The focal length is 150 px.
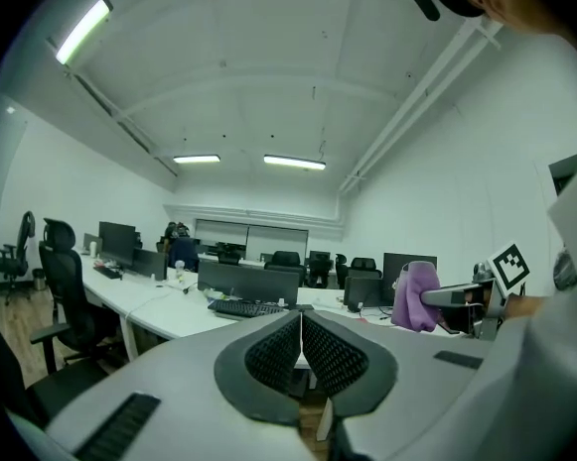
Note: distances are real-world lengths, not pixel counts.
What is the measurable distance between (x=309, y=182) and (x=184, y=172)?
4007mm

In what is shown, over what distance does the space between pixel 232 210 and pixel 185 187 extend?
6.537 feet

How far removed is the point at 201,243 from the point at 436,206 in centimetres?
535.0

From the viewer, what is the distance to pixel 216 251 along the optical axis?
408.7 cm

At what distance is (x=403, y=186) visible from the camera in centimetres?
180.8

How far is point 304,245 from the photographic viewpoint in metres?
4.237

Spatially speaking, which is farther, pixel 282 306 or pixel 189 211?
pixel 189 211

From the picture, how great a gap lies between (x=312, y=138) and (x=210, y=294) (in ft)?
10.282

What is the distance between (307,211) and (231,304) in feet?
11.146

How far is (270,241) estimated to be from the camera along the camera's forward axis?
428.2cm

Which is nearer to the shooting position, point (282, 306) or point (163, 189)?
point (282, 306)

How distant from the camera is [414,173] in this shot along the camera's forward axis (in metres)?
1.573

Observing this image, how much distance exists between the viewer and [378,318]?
82.8 centimetres

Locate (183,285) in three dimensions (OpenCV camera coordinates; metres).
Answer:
(-0.852, 0.428, 1.042)

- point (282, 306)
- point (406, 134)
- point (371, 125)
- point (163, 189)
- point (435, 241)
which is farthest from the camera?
point (163, 189)

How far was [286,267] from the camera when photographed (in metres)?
1.793

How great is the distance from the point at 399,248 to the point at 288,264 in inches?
62.38

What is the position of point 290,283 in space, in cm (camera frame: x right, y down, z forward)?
(1.2, 38.5, 105.8)

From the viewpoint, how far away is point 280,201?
4.039 meters

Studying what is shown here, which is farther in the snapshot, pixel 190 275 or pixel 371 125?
pixel 371 125

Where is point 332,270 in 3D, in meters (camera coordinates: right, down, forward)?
(1.088, 0.996, 3.574)

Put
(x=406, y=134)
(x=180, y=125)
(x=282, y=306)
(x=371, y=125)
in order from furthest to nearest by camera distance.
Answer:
(x=180, y=125) → (x=371, y=125) → (x=406, y=134) → (x=282, y=306)

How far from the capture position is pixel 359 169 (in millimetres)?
2590
